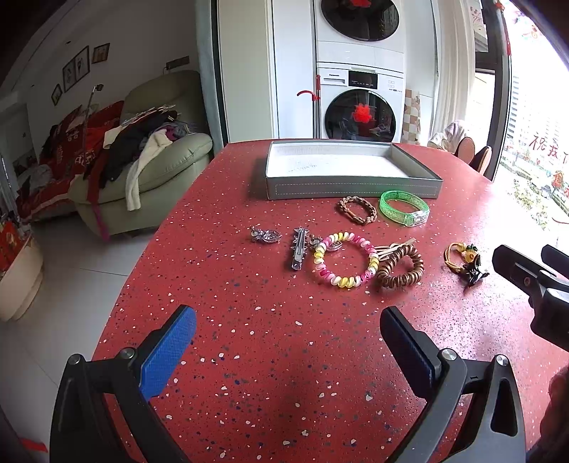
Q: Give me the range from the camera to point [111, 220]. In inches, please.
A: 38 inches.
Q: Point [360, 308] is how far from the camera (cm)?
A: 17 centimeters.
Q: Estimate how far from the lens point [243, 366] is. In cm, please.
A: 14 centimeters.
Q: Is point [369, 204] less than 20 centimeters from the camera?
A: No.
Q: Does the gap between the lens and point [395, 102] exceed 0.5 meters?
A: Yes.
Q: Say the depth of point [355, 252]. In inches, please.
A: 9 inches.
